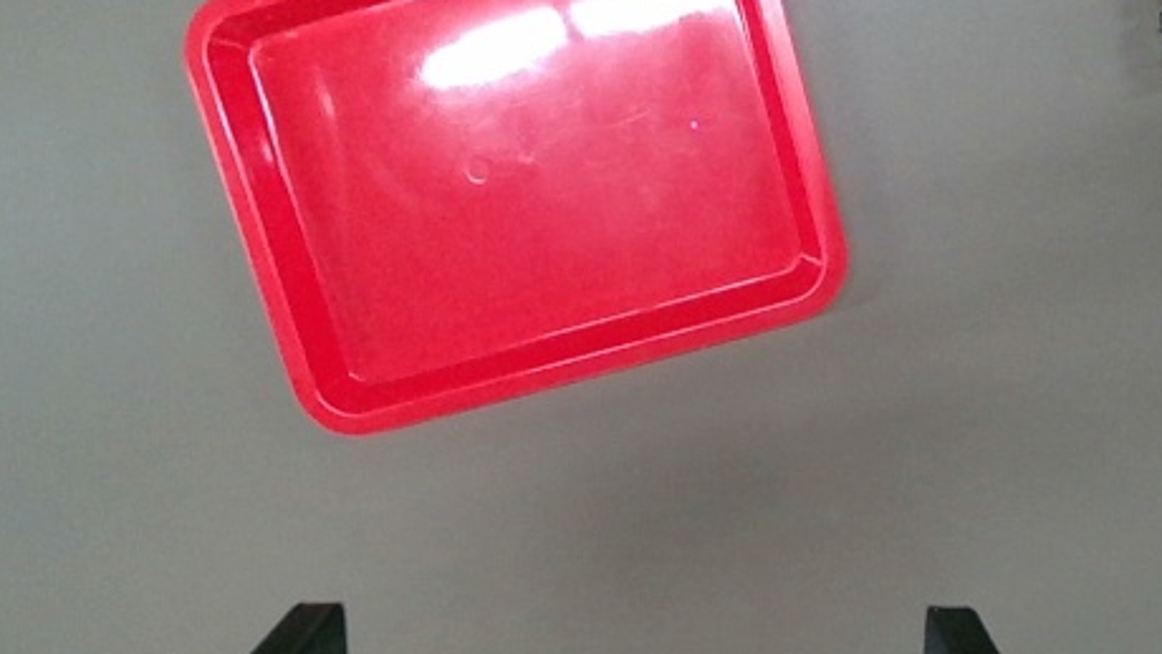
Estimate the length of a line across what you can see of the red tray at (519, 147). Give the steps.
Physical span ≈ 33.0 cm
Opposite edges: (241, 224), (802, 74)
Apparent span = √((802 − 241)² + (224 − 74)²) = 581 px
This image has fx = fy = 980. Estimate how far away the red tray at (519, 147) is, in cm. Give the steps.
Depth = focal length × physical span ÷ apparent span = 980 × 33.0 ÷ 581 = 55.7 cm
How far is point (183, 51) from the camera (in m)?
0.573
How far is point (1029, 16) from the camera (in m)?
0.566
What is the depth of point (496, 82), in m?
0.572
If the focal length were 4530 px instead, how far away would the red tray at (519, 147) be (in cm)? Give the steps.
Depth = focal length × physical span ÷ apparent span = 4530 × 33.0 ÷ 581 = 257.3 cm
